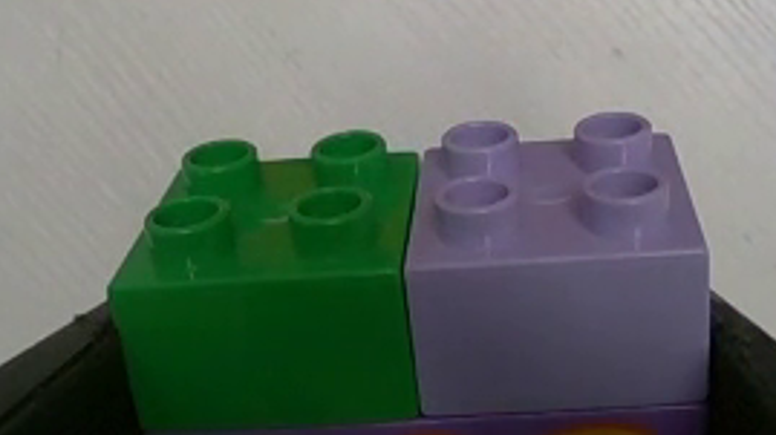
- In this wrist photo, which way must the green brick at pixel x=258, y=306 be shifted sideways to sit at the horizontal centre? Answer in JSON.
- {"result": "right"}
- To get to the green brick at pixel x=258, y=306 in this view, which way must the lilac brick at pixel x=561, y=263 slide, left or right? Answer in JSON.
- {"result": "left"}
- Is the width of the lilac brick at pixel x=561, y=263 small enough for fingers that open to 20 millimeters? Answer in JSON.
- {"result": false}
